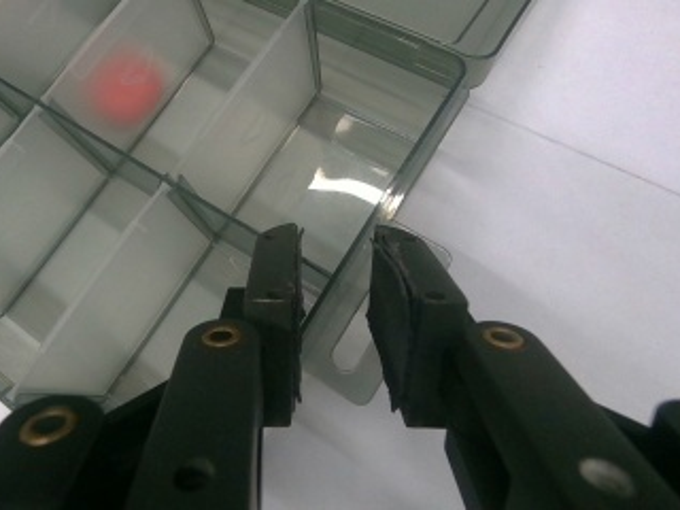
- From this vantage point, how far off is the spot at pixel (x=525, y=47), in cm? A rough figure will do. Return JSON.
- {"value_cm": 17}
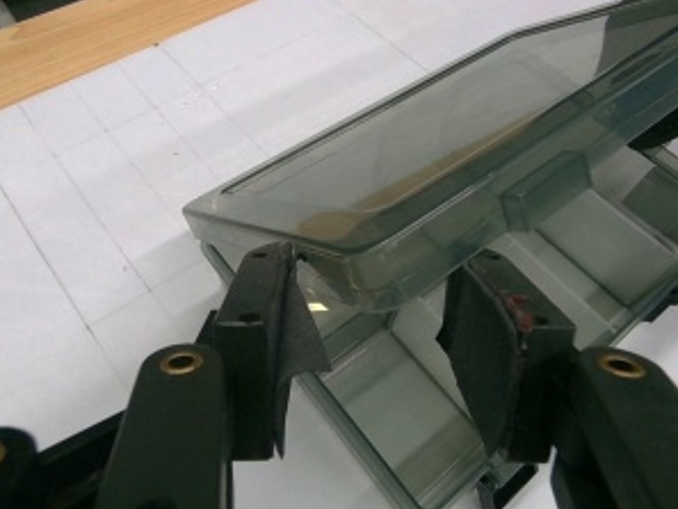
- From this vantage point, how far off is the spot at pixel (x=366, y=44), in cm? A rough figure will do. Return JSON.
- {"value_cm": 32}
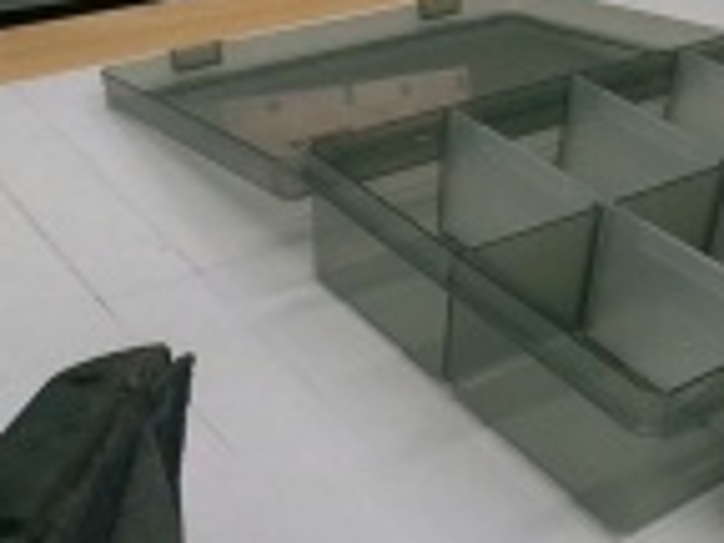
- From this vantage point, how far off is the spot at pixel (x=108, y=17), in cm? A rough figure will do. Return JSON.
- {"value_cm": 53}
